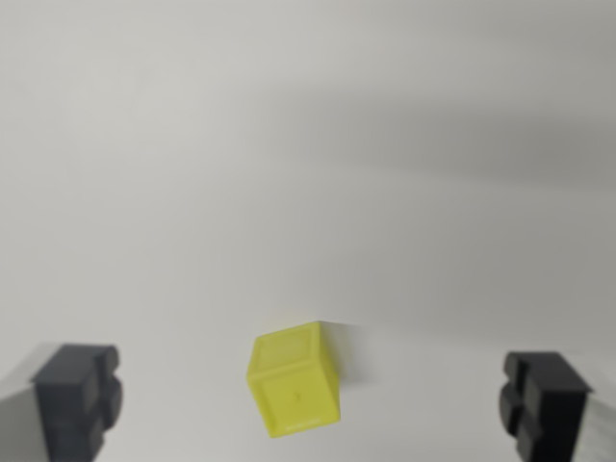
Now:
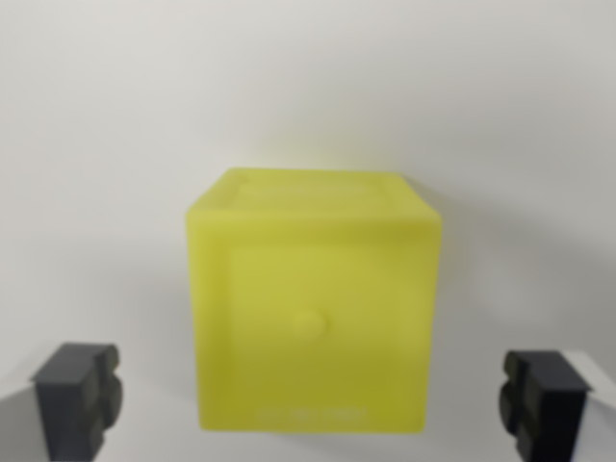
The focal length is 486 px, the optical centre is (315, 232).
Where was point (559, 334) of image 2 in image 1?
[406, 360]
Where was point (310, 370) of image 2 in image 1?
[297, 411]
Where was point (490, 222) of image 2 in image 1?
[359, 328]
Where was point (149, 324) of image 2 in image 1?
[243, 402]
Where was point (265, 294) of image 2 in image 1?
[275, 393]
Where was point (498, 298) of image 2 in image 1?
[375, 354]
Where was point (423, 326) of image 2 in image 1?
[326, 389]
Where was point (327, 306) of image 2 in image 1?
[295, 391]
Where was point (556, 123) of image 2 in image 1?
[368, 288]
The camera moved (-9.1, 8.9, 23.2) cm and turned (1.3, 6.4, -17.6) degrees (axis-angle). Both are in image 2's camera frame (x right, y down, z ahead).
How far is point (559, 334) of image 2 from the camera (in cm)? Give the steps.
In image 1: (406, 360)
Lens distortion: small
With the camera's turn undone = (406, 360) rotated by (-1.3, -6.4, 17.6) degrees = (308, 384)
Shift in x = 308 - 559 = -251 px
Pixels from centre = 308 - 315 = -7 px
Depth = (focal length · move right - pixels from centre · move ahead) / shift = (486 · (-9.1) - (-7) · 23.2) / (-251) = (-4422.6 - (-162.4)) / (-251) = -4260.2 / (-251) = 17.0 cm
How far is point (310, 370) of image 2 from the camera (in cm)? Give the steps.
In image 1: (297, 411)
Lens distortion: small
With the camera's turn undone = (297, 411) rotated by (-1.3, -6.4, 17.6) degrees = (186, 404)
Shift in x = 186 - 310 = -124 px
Pixels from centre = 186 - 315 = -129 px
Depth = (focal length · move right - pixels from centre · move ahead) / shift = (486 · (-9.1) - (-129) · 23.2) / (-124) = (-4422.6 - (-2992.8)) / (-124) = -1429.8 / (-124) = 11.5 cm
